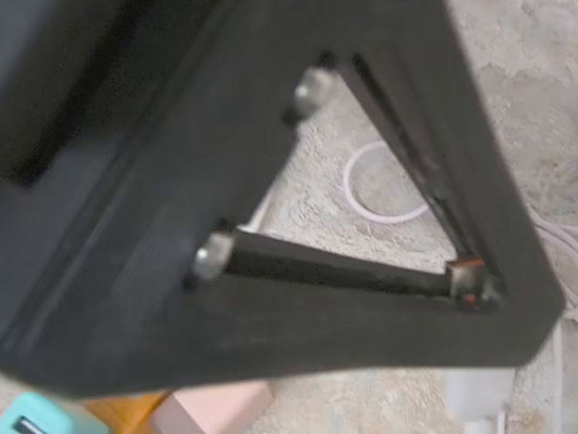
Is the surface at (517,85) at a shallower depth than the surface at (440,91)? Answer yes or no.

no

How do the surface at (88,279) and the surface at (573,162) compare, which is closer to the camera?

the surface at (88,279)

The surface at (140,360) is how far from the camera, in centimetres?

8.1 cm

So how far away from us is the surface at (428,346) in this picture, in centimetres?

10.1 cm

Give the depth of the surface at (143,376) relative to the camera. Measure in centimetres.

8.2 cm

